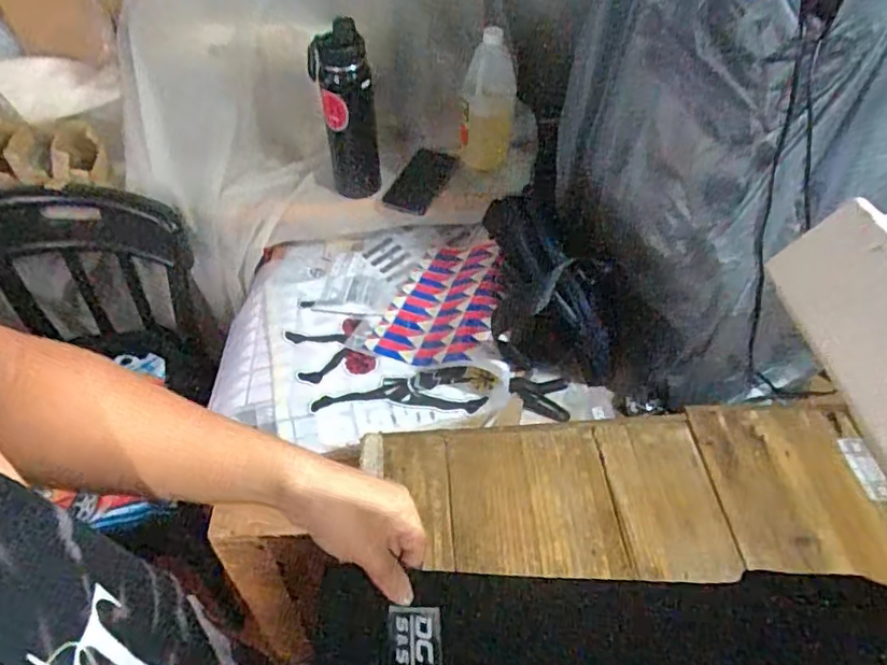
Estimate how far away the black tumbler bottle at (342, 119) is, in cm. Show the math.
Endpoints: (333, 22), (372, 196)
Real size ≈ 28.7 cm
Size in the image = √((372 - 333)² + (196 - 22)²) = 178 px
Focal length ≈ 610 px
Depth = focal length · real size / size in the image = 610 · 28.7 / 178 = 98.4 cm
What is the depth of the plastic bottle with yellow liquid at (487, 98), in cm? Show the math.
Endpoints: (493, 25), (484, 172)
Real size ≈ 24.7 cm
Size in the image = √((493 - 484)² + (172 - 25)²) = 147 px
Depth = focal length · real size / size in the image = 610 · 24.7 / 147 = 102.5 cm
